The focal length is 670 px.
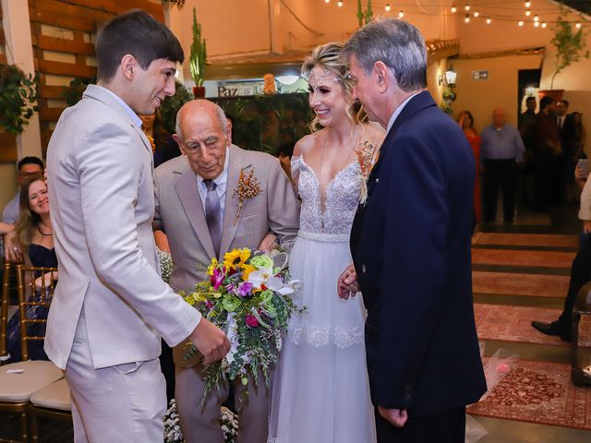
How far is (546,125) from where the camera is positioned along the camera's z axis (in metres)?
12.4

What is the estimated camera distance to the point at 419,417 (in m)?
1.83

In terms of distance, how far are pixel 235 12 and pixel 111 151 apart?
10.6 m

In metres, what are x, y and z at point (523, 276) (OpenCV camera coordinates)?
(2.49, 0.60, 7.35)

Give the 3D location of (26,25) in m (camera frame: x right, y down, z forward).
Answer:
(-2.59, -1.89, 6.47)

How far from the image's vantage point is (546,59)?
14.4m

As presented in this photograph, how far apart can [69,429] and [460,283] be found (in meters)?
2.94

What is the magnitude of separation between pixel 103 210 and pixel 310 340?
1363mm

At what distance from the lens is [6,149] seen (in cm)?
622

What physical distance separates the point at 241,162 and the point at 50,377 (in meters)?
1.41

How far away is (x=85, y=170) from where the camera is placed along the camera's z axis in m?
1.71

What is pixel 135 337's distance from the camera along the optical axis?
1890 millimetres

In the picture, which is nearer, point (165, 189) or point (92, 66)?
point (165, 189)

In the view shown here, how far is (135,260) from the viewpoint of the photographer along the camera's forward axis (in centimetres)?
173

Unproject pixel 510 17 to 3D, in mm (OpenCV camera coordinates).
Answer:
(4660, -4440, 14609)

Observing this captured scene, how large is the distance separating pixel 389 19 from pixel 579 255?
3.79 metres

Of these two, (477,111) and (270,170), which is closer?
(270,170)

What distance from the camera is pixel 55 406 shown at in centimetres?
294

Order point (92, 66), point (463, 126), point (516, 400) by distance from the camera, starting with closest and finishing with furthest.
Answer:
point (516, 400) → point (92, 66) → point (463, 126)

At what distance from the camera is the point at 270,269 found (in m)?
2.46

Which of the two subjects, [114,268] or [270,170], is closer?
[114,268]

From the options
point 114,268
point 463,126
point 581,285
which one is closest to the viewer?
point 114,268

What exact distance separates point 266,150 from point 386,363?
20.4 ft
